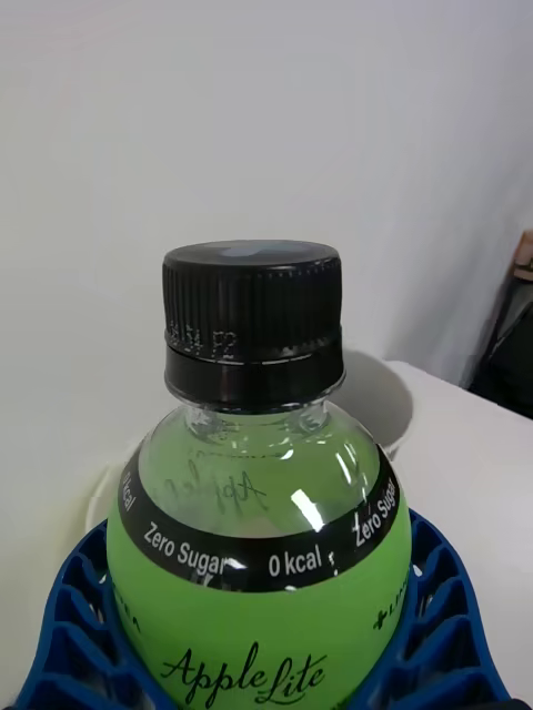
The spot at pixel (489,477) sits 28.2in from the camera.
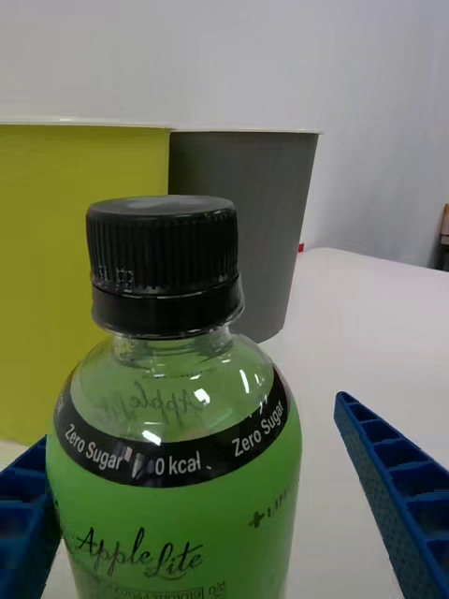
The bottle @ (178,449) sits 2.9in from the camera.
